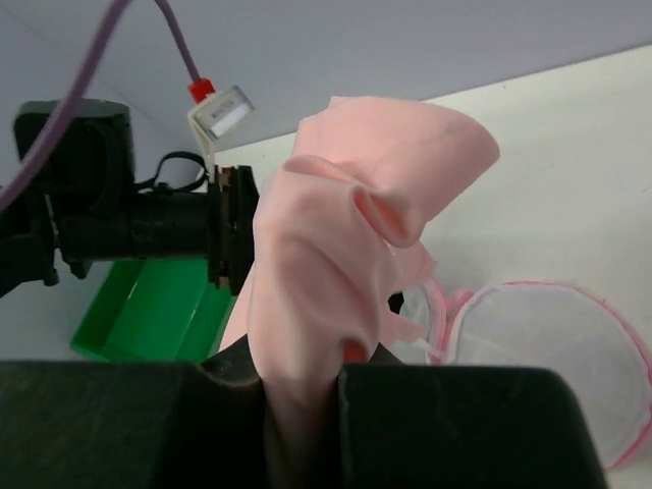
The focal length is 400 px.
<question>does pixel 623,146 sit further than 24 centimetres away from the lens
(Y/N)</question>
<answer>Y.</answer>
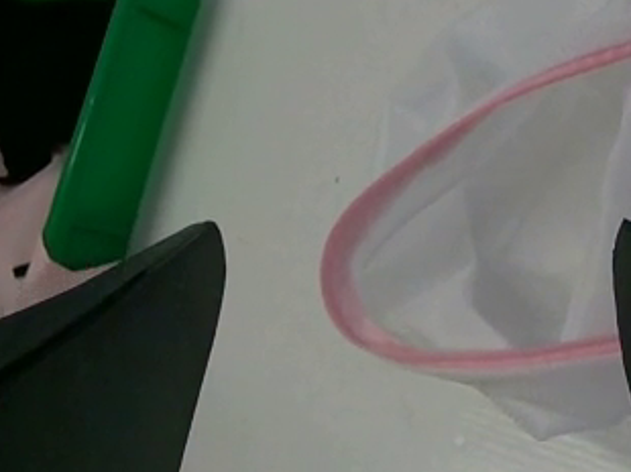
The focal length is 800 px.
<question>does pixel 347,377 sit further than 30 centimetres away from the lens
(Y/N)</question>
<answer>Y.</answer>
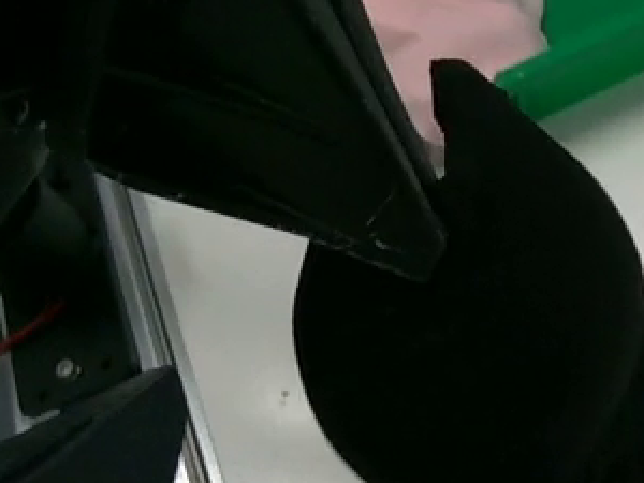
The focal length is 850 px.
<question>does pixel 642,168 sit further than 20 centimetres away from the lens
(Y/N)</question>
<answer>Y.</answer>
